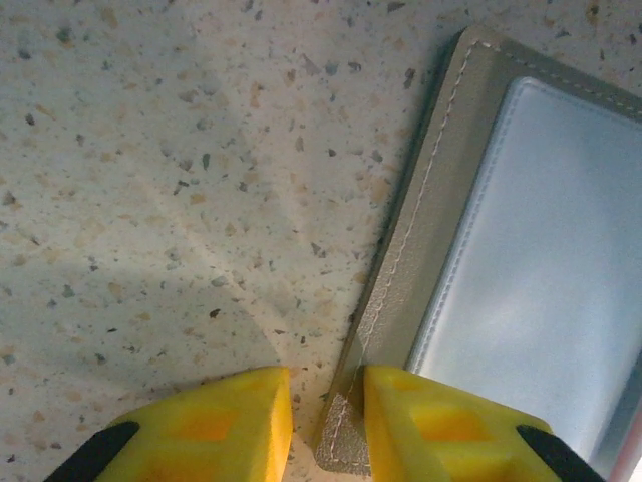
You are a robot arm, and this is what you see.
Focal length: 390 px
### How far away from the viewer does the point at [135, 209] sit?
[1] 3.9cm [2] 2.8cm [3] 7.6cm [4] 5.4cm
3

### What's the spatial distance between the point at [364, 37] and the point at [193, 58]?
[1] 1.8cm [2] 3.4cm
2

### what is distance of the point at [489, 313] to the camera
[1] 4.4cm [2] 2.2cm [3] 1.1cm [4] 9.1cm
4

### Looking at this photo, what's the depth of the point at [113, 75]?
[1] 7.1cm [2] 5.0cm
1

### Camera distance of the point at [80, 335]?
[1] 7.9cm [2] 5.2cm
1

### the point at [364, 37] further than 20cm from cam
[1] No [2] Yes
1

